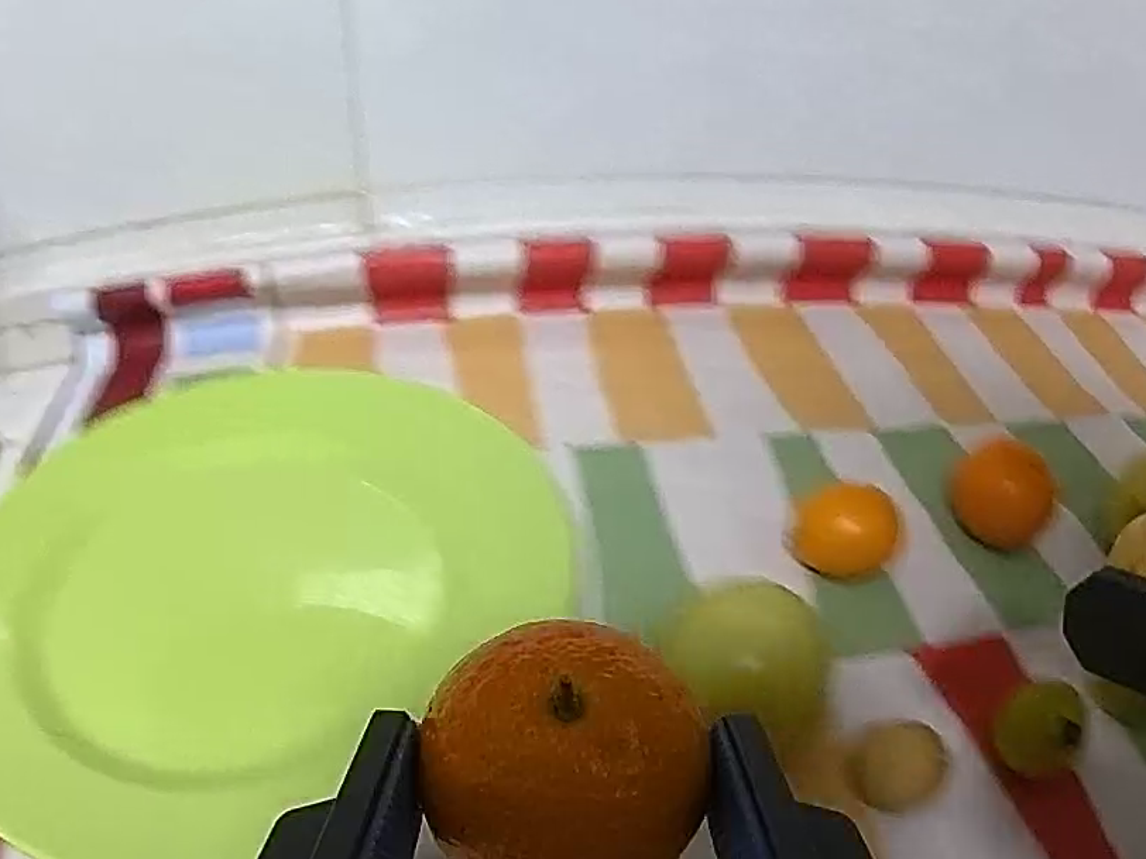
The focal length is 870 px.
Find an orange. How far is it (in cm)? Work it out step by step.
Pixel: (843, 526)
Edges: (844, 483), (844, 579)
Size in the image = 579 − 483 = 96 px
True size ≈ 3.1 cm
Depth = focal length × true size ÷ size in the image = 870 × 3.1 ÷ 96 = 28.1 cm
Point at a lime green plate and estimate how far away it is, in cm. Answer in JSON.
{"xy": [161, 648], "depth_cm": 25.1}
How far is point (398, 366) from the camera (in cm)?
38.2
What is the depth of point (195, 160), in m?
0.36
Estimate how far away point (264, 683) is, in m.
0.24
